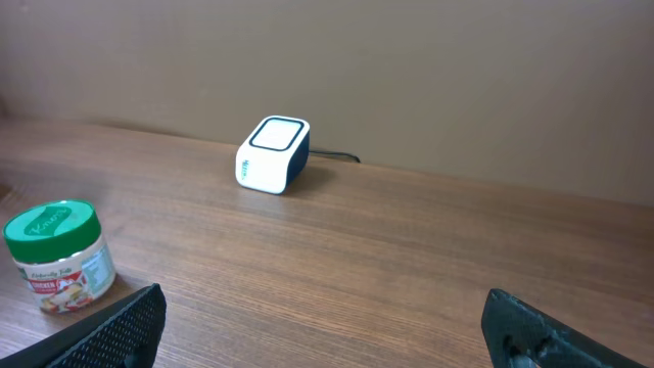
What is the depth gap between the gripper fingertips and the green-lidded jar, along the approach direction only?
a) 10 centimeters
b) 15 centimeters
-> b
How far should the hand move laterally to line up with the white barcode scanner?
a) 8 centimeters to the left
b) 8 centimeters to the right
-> a
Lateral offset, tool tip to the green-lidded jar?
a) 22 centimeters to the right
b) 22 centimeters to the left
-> b
